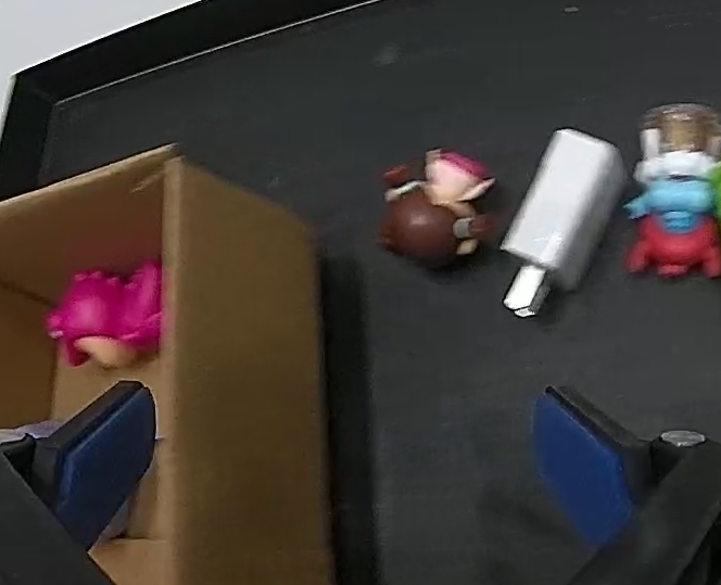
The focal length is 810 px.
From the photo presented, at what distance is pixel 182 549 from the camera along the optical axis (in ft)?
0.710

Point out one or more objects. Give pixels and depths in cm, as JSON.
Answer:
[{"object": "black tray", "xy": [698, 12], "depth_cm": 28.5}]

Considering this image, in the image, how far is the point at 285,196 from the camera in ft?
1.144

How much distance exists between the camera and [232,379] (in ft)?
0.813

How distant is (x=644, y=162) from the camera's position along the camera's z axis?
0.268 meters

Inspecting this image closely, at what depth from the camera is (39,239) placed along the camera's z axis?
11.88 inches

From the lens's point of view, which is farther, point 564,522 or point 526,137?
point 526,137

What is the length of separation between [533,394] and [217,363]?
0.112m

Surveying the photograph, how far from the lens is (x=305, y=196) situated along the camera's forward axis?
34.4 cm

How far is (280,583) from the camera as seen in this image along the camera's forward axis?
24.8 cm

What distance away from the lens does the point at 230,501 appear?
0.237m

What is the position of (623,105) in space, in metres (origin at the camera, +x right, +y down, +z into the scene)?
(0.100, -0.069, 0.291)

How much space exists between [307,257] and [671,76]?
15.4 centimetres

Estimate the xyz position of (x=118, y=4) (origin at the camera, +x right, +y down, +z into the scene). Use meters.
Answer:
(-0.142, -0.166, 0.439)

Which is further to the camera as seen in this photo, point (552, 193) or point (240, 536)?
point (552, 193)

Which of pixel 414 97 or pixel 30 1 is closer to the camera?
pixel 414 97

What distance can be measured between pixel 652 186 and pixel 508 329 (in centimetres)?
7.3

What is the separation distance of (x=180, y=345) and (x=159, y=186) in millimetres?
64
